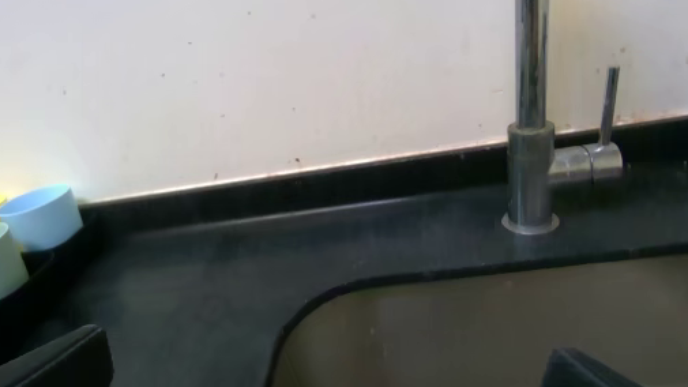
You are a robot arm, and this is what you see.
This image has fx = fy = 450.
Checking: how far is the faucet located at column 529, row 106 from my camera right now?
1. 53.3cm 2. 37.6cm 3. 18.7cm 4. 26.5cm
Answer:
2. 37.6cm
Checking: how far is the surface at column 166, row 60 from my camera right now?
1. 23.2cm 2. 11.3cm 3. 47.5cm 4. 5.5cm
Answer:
3. 47.5cm
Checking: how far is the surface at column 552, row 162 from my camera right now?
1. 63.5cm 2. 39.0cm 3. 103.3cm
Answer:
2. 39.0cm
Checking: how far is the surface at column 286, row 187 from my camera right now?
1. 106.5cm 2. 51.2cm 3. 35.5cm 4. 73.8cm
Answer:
2. 51.2cm
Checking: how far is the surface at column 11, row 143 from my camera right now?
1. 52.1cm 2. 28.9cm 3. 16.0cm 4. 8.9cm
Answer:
1. 52.1cm
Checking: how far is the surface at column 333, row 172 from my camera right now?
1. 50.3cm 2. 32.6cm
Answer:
1. 50.3cm
